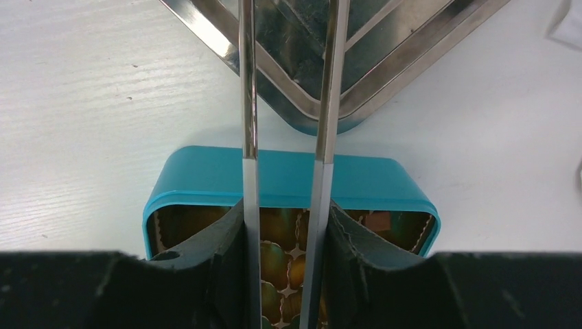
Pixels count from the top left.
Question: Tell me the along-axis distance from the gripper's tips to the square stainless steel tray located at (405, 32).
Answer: Estimated 3.8 in.

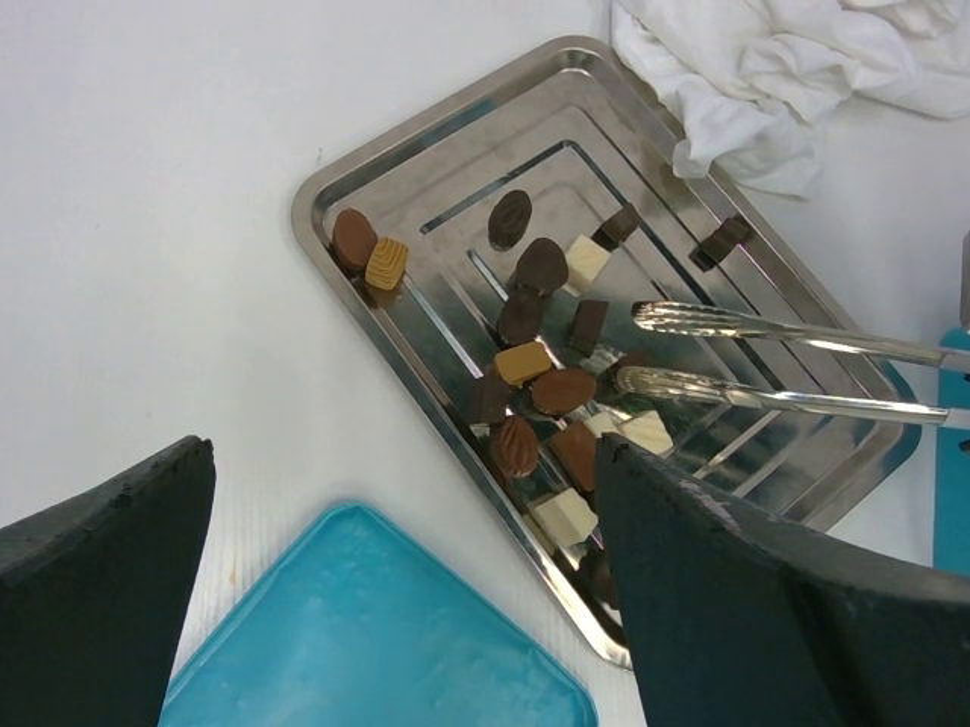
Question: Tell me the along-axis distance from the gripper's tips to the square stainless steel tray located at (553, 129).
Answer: Estimated 12.6 in.

